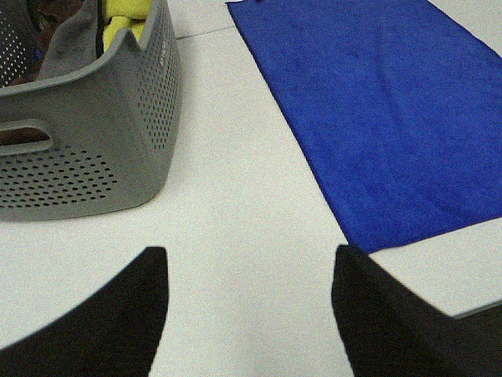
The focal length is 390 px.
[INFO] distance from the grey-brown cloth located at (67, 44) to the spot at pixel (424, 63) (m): 0.496
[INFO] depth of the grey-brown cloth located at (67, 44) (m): 0.489
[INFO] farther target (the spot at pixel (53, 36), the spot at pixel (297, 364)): spot at pixel (53, 36)
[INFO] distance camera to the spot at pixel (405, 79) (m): 0.561
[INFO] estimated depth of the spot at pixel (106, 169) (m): 0.391
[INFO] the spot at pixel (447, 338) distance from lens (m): 0.071
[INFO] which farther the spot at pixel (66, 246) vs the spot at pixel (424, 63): spot at pixel (424, 63)
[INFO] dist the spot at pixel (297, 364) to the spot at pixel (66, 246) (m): 0.276
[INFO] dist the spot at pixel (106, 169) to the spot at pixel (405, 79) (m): 0.426
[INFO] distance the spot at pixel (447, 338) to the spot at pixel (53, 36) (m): 0.540
